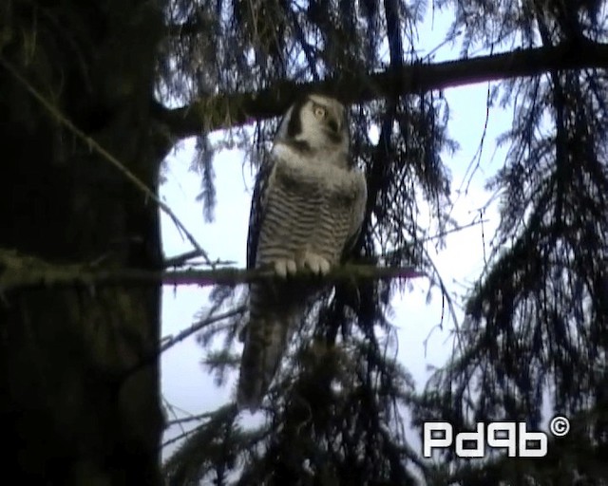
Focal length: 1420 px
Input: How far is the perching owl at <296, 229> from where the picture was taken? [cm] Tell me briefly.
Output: Approximately 170 centimeters.
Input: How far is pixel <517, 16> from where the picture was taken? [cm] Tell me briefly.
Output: Approximately 162 centimeters.
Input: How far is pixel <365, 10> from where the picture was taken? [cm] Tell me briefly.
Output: Approximately 160 centimeters.
